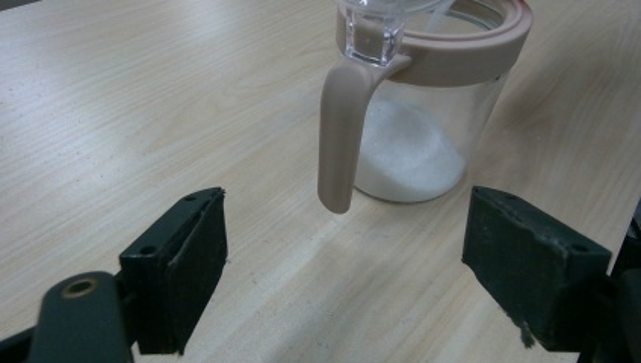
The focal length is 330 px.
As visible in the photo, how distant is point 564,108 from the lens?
0.237 metres

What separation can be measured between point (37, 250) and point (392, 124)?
185mm

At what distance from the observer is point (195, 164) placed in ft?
0.664

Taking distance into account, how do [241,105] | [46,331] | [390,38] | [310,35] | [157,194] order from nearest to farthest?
1. [46,331]
2. [390,38]
3. [157,194]
4. [241,105]
5. [310,35]

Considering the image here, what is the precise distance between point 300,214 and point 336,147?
0.210 ft

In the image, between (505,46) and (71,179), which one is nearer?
(505,46)

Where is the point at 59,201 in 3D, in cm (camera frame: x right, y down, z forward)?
(-14.7, 1.1, 18.3)

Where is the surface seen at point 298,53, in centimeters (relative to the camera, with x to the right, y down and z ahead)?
(-1.9, -11.3, 28.9)

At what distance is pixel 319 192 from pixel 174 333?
0.292 feet

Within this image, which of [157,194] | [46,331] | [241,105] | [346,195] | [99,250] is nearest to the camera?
[46,331]

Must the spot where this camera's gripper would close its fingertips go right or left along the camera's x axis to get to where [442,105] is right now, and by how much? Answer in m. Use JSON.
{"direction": "right", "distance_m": 0.040}

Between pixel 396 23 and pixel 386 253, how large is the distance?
0.342ft

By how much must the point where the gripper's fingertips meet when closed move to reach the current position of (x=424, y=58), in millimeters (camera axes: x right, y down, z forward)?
(27, -51, 3)

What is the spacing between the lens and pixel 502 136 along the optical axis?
0.218 metres

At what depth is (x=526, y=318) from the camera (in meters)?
0.073

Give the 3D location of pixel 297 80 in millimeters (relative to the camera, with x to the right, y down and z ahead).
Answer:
(-19, -80, 261)

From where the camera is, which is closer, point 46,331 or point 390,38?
point 46,331

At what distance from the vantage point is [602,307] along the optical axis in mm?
62

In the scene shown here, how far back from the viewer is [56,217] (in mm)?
177

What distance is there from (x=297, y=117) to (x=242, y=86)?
5.8 cm

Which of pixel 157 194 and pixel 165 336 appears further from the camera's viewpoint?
pixel 157 194

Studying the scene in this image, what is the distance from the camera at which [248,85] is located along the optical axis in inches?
10.11

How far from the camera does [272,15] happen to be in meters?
0.339

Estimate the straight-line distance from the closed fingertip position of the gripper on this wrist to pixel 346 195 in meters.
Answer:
0.029

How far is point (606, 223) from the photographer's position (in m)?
0.173

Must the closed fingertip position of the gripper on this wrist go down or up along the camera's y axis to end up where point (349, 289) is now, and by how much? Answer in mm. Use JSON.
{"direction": "down", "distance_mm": 42}

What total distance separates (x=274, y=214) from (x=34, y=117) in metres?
0.197
